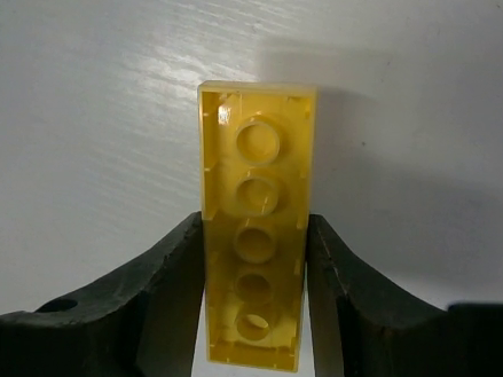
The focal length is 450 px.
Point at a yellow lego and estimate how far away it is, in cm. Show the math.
Pixel: (257, 126)
Edges: (204, 223), (306, 228)
Apparent size = √((306 - 204)² + (228 - 223)²) = 102 px
Physical size ≈ 3.0 cm
Distance from the camera = focal length · physical size / apparent size = 450 · 3.0 / 102 = 13.2 cm
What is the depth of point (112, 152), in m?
0.174
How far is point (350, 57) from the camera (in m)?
0.144
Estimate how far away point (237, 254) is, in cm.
13.3
